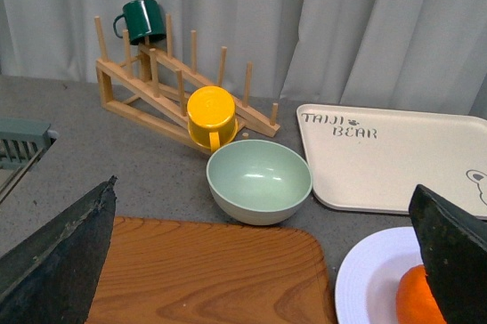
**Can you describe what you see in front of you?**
A dark grey surface holds a pale green bowl, a cream tray, a wooden board and a pale plate with a round orange item on it. Behind the bowl is a wooden peg rack with a yellow mug and a dark green mug. Your dark gripper fingers show at both sides of the view.

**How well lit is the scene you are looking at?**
Bright and evenly lit.

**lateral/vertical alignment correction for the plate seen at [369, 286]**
Move the gripper 14 centimeters right and 26 centimeters down.

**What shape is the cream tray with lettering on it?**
It is a rectangle with rounded corners.

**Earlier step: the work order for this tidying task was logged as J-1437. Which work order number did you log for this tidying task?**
J-1437

